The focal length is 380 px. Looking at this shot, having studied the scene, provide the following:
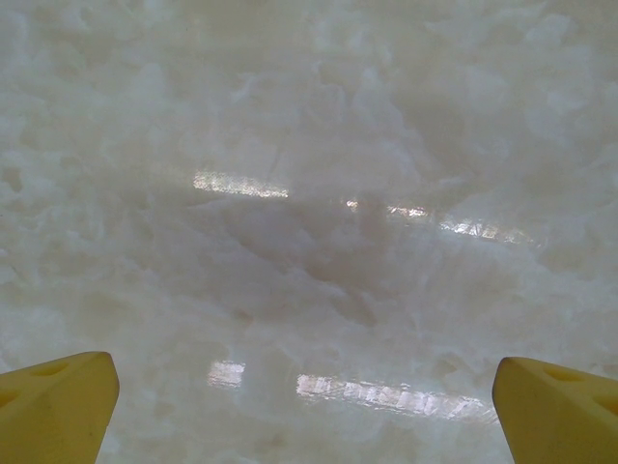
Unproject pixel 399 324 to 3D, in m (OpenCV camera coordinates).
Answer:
(0.055, 0.051, 0.217)

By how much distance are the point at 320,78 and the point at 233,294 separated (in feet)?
0.409

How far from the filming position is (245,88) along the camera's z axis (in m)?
0.194

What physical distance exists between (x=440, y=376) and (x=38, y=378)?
206 mm

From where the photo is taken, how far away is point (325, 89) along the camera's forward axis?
193 mm

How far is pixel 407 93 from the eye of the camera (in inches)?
7.60

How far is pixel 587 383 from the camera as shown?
7.6 cm

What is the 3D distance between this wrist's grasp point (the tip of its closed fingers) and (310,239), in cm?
11.9

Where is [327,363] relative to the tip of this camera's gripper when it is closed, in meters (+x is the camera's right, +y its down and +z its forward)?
(0.014, 0.041, 0.128)

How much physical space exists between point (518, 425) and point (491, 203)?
141 millimetres

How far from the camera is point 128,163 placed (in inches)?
7.98

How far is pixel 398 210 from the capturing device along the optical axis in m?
0.204

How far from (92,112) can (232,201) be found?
87mm

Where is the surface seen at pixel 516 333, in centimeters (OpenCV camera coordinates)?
(12.3, 5.7, 21.6)

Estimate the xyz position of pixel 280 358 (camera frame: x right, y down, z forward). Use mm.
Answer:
(-13, 72, 222)

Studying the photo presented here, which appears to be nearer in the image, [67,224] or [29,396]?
[29,396]

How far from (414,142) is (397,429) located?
0.555 ft

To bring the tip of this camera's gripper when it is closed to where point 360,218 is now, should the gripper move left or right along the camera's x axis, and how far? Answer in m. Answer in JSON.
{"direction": "right", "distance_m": 0.031}

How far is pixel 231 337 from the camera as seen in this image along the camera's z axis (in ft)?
0.723

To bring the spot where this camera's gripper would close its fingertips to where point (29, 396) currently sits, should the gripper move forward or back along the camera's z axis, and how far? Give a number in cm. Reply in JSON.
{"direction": "back", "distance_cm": 2.5}

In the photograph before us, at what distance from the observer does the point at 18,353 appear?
22.5 centimetres

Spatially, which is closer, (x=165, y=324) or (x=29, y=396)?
(x=29, y=396)

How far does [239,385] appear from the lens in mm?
226

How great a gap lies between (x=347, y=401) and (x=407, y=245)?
10.0cm
